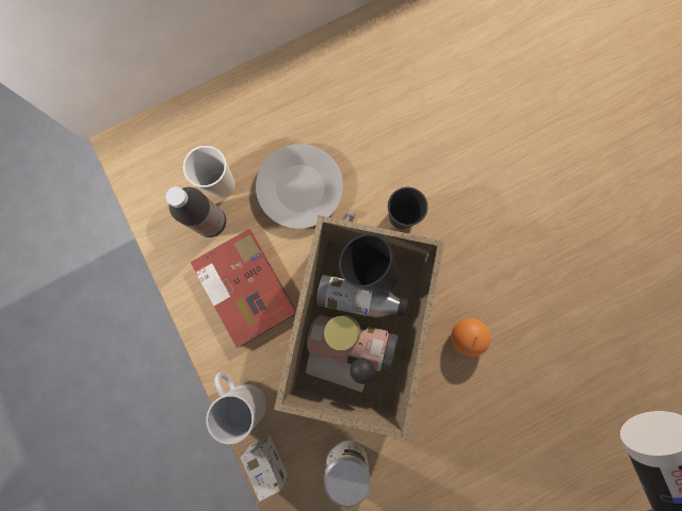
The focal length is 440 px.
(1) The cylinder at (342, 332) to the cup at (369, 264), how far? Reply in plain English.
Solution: The cylinder at (342, 332) and the cup at (369, 264) are 4.8 in apart.
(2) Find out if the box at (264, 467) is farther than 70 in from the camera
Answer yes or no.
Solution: no
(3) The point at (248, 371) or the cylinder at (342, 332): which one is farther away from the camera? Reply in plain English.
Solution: Of the point at (248, 371) and the cylinder at (342, 332), the one farther from the camera is the point at (248, 371).
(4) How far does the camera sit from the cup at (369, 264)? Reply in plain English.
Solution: The camera is separated from the cup at (369, 264) by 28.4 in.
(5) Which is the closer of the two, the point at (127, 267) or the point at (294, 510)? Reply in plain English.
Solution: Looking at the point at (127, 267) and the point at (294, 510), what sits nearer the lens is the point at (294, 510).
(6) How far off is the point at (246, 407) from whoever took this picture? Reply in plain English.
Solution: Measured from the camera, the point at (246, 407) is 31.8 in away.
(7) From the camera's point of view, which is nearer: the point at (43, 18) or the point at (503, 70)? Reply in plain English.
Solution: Measured from the camera, the closer of the point at (43, 18) and the point at (503, 70) is the point at (43, 18).
